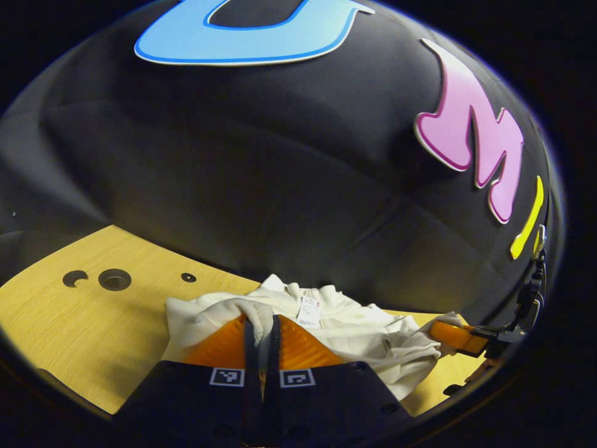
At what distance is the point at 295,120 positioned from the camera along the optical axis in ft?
0.60

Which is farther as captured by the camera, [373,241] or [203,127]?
[373,241]

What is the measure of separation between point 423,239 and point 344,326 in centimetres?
19.8

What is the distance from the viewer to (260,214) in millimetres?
247

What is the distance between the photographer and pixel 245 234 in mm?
266

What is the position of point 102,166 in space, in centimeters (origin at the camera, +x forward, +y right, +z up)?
(18.1, -29.2, 10.8)

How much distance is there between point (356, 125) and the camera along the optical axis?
184mm

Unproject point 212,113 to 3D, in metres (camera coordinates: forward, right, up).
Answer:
(0.171, -0.087, 0.139)

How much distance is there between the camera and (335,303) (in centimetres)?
31.5

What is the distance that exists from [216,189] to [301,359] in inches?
8.58

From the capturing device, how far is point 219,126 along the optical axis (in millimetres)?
181

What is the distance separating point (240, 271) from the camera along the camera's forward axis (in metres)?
0.31

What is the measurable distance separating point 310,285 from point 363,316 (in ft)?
0.40

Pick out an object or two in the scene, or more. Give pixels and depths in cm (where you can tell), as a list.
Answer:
- paper tag (310, 311): 28.5 cm
- wooden table (105, 330)
- white garment (347, 330): 26.5 cm

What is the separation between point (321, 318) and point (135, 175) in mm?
372

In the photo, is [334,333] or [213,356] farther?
[334,333]

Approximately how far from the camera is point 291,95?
0.17m

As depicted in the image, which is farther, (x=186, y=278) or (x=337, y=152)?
(x=186, y=278)
